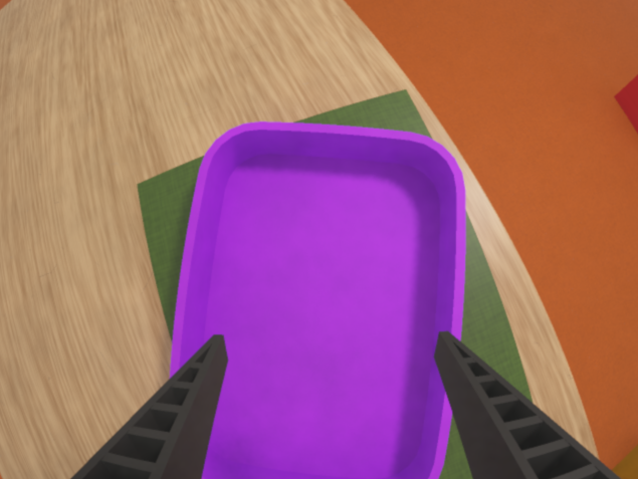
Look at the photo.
**Question:** How far away does the tray seen at (325, 310) sit from the point where this was shot in inches?
**Answer:** 9.9 inches

**Question:** How far away does the point at (495, 23) sit from the point where this was shot in inches?
**Answer:** 43.7 inches

**Question:** How far away does the point at (330, 412) sit from the point where this was shot in inches?
**Answer:** 9.2 inches

**Question:** How far away does the point at (545, 52) sit from the point where this was shot in inches?
**Answer:** 42.2 inches

